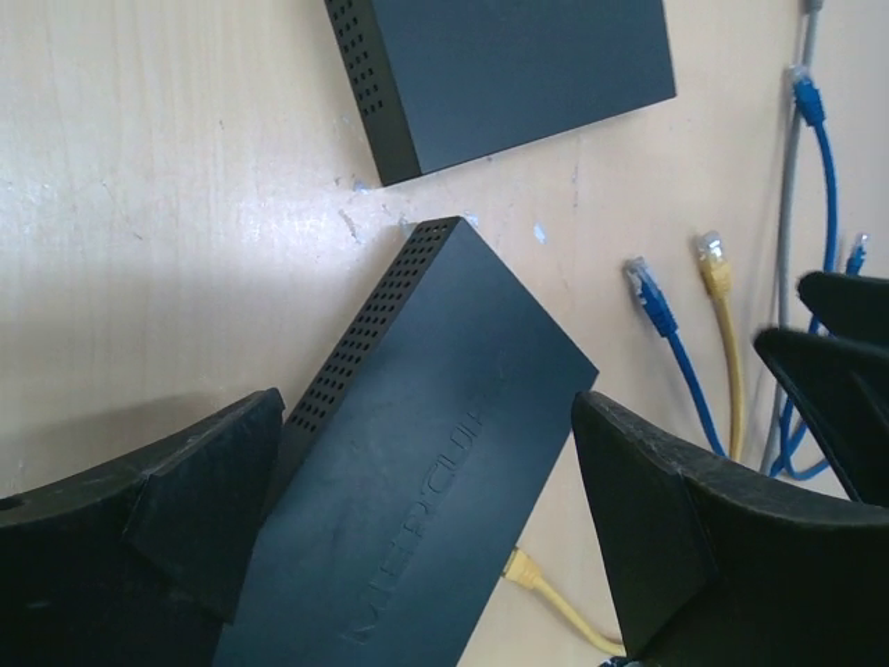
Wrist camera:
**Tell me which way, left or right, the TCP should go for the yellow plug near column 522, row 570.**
Right, no doubt.

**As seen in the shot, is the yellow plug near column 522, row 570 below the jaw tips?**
Yes.

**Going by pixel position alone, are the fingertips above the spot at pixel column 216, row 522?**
Yes.

